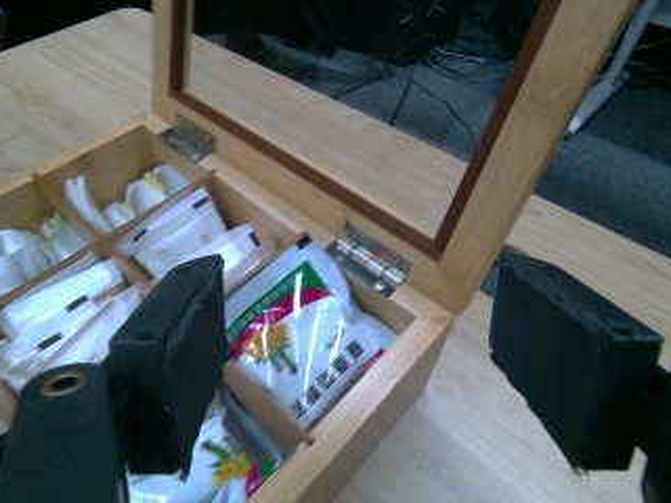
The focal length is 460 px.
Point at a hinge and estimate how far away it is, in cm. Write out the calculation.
Pixel: (361, 256)
Edges: (336, 239), (401, 282)
Apparent size = √((401 - 336)² + (282 - 239)²) = 78 px
Actual size ≈ 3.7 cm
Depth = focal length · actual size / apparent size = 460 · 3.7 / 78 = 21.8 cm
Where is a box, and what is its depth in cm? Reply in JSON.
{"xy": [309, 170], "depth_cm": 23.0}
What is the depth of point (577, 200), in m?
1.288
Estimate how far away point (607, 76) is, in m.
1.574
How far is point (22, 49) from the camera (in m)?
0.493
